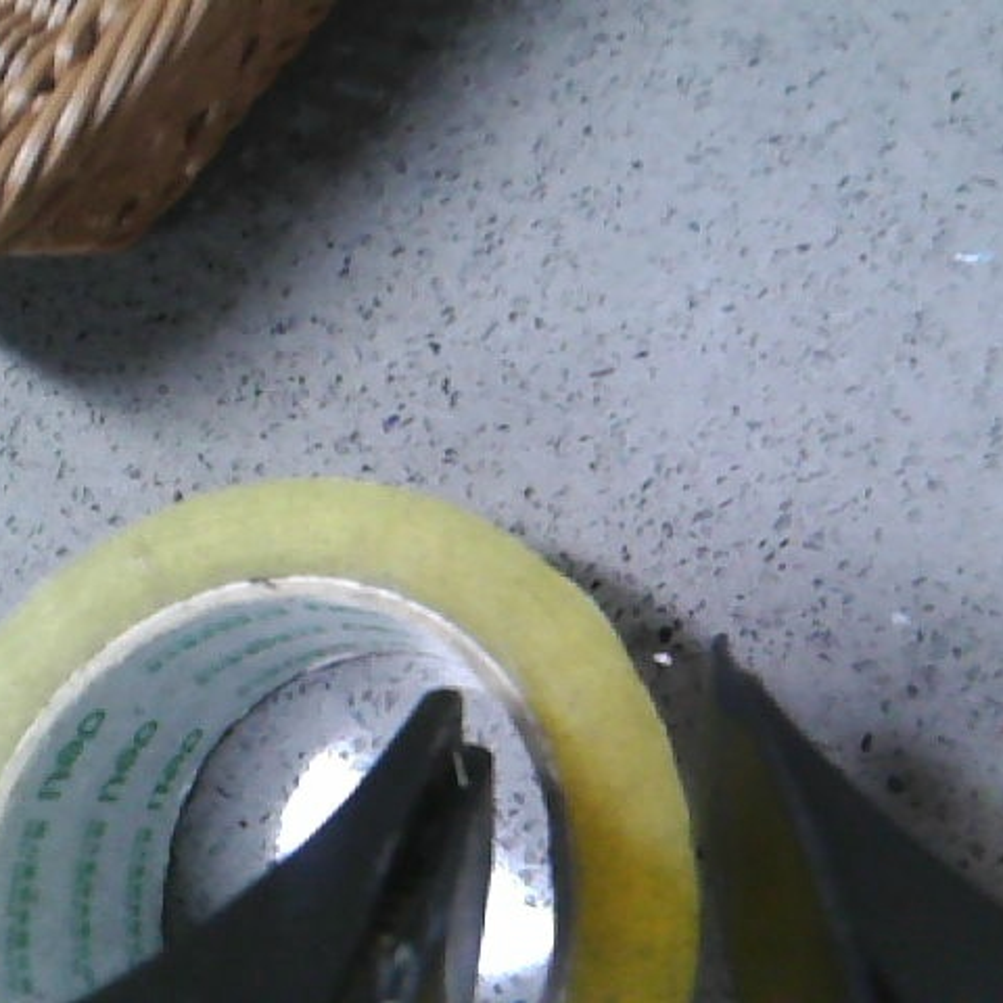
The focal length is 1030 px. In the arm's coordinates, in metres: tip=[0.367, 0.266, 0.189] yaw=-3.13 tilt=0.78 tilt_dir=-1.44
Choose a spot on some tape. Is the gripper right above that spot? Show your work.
Tape: at (55, 763)
Spot straight below the gripper: (611, 778)
Offset right in the picture: about -0.078 m
Offset up in the picture: about 0.006 m
Picture right, in the arm's axes = (cos(yaw), sin(yaw)) = (cos(-3.13), sin(-3.13)) = (-1.000, -0.012)
Picture up, in the arm's axes = (-sin(yaw), cos(yaw)) = (0.012, -1.000)
Move = offset right * picture right + offset up * picture up = -0.078 * (-1.000, -0.012) + 0.006 * (0.012, -1.000) = (0.078, -0.005) m
Target = tip + move = (0.367, 0.266) + (0.078, -0.005) = (0.445, 0.261) m
Length of the move = sqrt(0.078^2 + (-0.005)^2) = 0.078 m
Lined up (within 0.02 m)? 0.078 >= 0.02, so no
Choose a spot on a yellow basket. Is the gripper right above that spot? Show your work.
Yellow basket: at (63, 115)
Spot straight below the gripper: (611, 778)
Offset right in the picture: about -0.075 m
Offset up in the picture: about 0.095 m
Picture right, in the arm's axes = (cos(yaw), sin(yaw)) = (cos(-3.13), sin(-3.13)) = (-1.000, -0.012)
Picture up, in the arm's axes = (-sin(yaw), cos(yaw)) = (0.012, -1.000)
Move = offset right * picture right + offset up * picture up = -0.075 * (-1.000, -0.012) + 0.095 * (0.012, -1.000) = (0.076, -0.094) m
Target = tip + move = (0.367, 0.266) + (0.076, -0.094) = (0.443, 0.172) m
Length of the move = sqrt(0.076^2 + (-0.094)^2) = 0.121 m
Lined up (within 0.02 m)? 0.121 >= 0.02, so no
